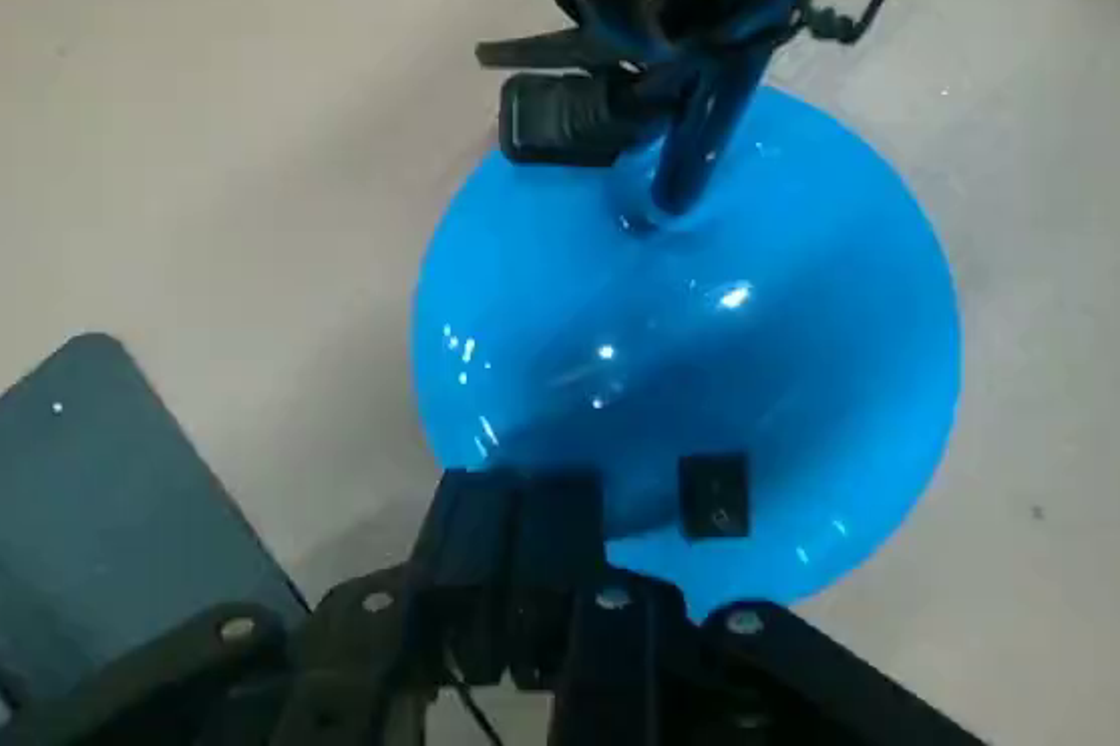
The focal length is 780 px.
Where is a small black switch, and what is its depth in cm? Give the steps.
Position in the image: (718, 493)
Endpoints: (680, 496), (749, 496)
Span in pixels = 749 − 680 = 69 px
Actual span ≈ 1.4 cm
Depth = focal length × actual span / span in pixels = 780 × 1.4 / 69 = 15.8 cm
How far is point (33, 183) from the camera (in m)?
0.220
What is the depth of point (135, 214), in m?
0.218
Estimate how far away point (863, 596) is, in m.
0.195
